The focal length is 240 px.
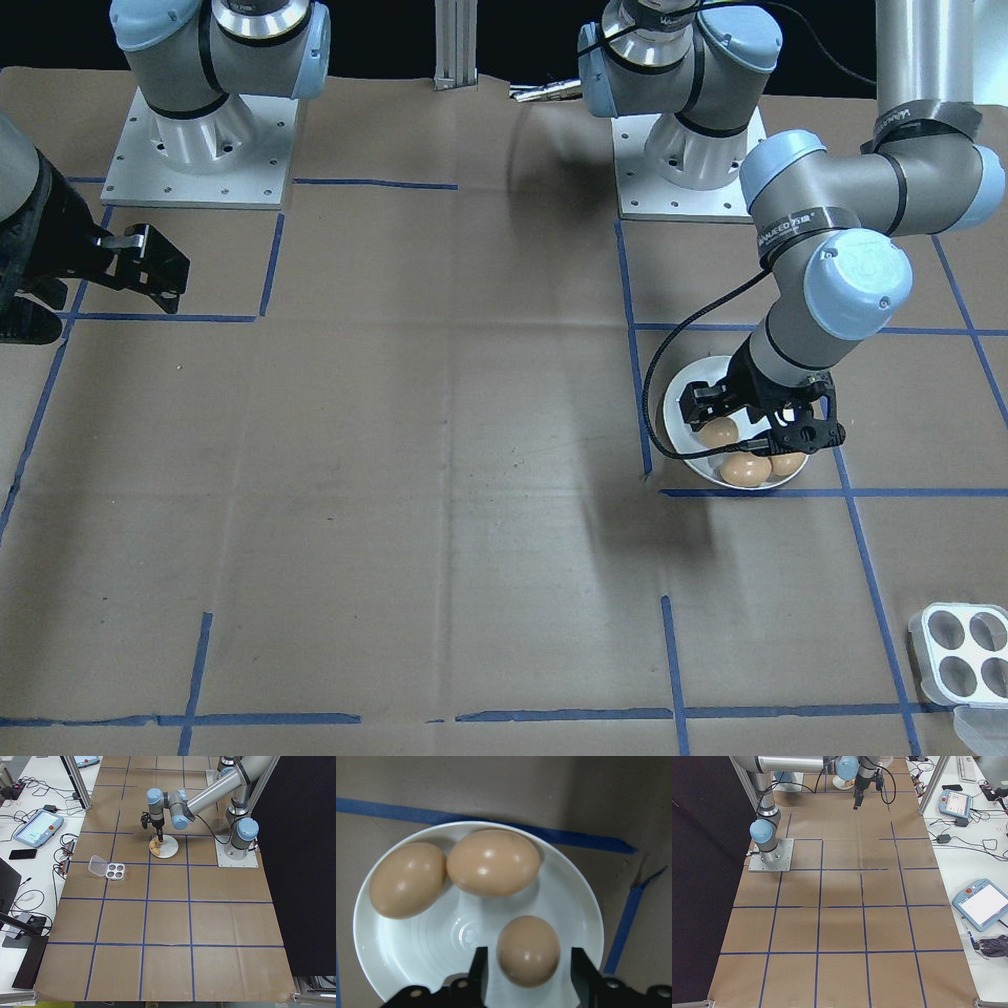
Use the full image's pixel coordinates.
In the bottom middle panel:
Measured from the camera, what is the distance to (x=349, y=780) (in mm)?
172

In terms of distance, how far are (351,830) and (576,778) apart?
0.555 feet

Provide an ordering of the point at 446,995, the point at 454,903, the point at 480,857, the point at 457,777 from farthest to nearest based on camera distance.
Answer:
the point at 454,903 → the point at 457,777 → the point at 480,857 → the point at 446,995

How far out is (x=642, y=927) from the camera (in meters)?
0.20

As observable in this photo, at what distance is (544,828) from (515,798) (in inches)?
1.17

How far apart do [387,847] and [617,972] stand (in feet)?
0.58

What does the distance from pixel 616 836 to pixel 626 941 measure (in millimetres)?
89

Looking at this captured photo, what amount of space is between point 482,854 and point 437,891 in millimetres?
43

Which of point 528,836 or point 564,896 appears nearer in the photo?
point 528,836

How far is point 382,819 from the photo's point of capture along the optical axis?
0.18 meters

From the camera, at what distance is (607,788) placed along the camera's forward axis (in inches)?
6.60

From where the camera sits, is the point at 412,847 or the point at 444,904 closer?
the point at 412,847

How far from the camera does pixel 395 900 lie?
0.15 meters

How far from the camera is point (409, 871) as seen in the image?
0.15 metres

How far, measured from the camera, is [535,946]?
0.534ft

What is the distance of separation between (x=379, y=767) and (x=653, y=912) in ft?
0.76

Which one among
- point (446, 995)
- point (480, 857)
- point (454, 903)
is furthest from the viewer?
point (454, 903)

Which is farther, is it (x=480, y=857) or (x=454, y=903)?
(x=454, y=903)

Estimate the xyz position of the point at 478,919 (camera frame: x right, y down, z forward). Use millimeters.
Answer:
(-22, 30, 197)

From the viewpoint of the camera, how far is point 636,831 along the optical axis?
176 mm

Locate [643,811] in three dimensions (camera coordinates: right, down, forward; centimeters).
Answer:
(9.7, -5.0, 17.1)

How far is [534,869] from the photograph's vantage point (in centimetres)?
15.5

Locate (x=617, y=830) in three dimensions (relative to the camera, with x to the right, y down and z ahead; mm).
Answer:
(81, -37, 176)
